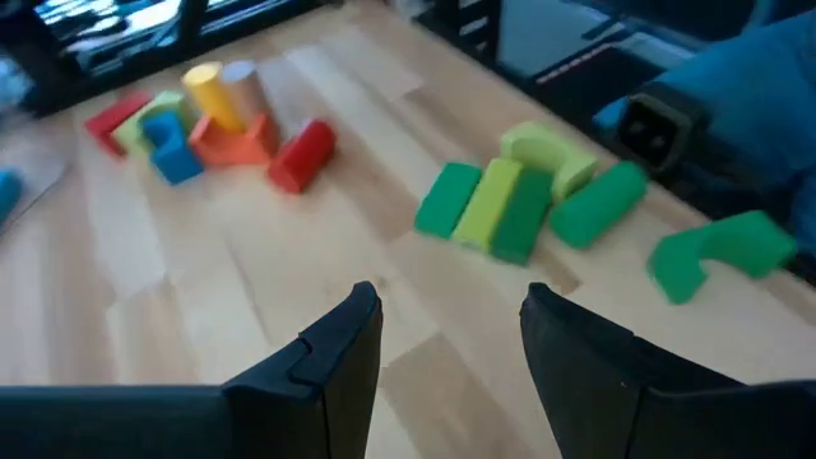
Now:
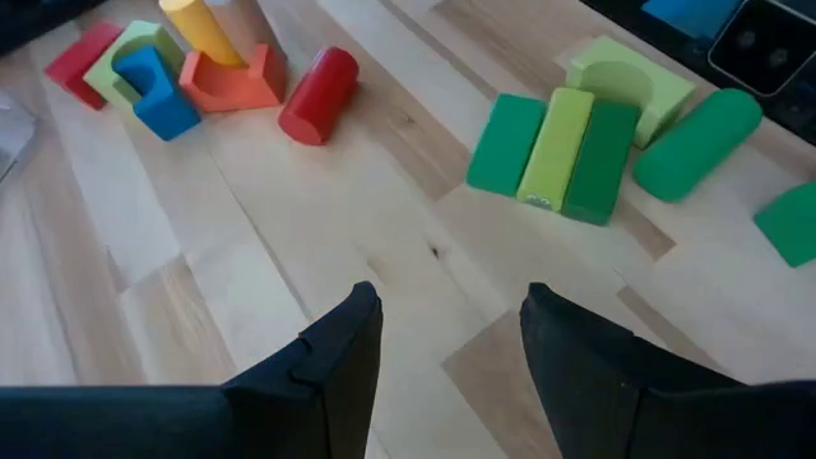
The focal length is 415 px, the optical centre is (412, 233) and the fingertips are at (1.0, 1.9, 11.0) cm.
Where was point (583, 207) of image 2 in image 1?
[506, 251]
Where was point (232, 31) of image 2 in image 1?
[238, 102]
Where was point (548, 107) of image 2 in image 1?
[485, 172]
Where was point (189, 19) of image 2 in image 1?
[205, 92]
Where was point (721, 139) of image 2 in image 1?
[614, 199]
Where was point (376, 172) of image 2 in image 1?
[342, 218]
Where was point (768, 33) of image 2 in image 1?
[650, 123]
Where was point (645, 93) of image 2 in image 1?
[558, 164]
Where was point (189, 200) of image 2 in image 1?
[182, 233]
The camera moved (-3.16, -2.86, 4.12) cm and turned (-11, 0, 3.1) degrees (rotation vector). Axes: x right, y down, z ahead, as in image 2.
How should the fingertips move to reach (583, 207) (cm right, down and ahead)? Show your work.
In image 1: (506, 251)
Lens distortion: small
With the camera's turn undone = (506, 251) rotated by (11, 0, -3.1) degrees = (506, 166)
Shift in x = 506 - 583 = -77 px
Pixels from centre = 506 - 412 = 94 px
Depth = (focal length * move right - pixels from centre * move ahead) / shift = (415 * (-3.16) - 94 * 4.12) / (-77) = (-1311.4 - 387.28) / (-77) = -1698.68 / (-77) = 22.1 cm
Right of the camera = (x - centre x) * depth / focal length = (583 - 412) * 22.1 / 415 = 9.1 cm
Down from the camera = (y - centre y) * depth / focal length = (207 - 233) * 22.1 / 415 = -1.4 cm
From the fingertips = (right, down, depth) - fingertips = (9.1, -1.4, 22.1) - (1.0, 1.9, 11.0) = (8.1, -3.3, 11.1) cm
Between the fingers? no
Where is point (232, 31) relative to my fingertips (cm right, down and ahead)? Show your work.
In image 1: (238, 102)
Lens distortion: small
With the camera's turn undone = (238, 102) rotated by (11, 0, -3.1) degrees = (214, 18)
Shift in x = 214 - 232 = -18 px
Pixels from centre = 214 - 412 = -198 px
Depth = (focal length * move right - pixels from centre * move ahead) / shift = (415 * (-3.16) - (-198) * 4.12) / (-18) = (-1311.4 - (-815.76)) / (-18) = -495.64 / (-18) = 27.5 cm
Right of the camera ~ -12.0 cm
Down from the camera ~ -13.5 cm
From the fingertips = (right, down, depth) - fingertips = (-12.0, -13.5, 27.5) - (1.0, 1.9, 11.0) = (-13.0, -15.4, 16.5) cm
Between the fingers? no
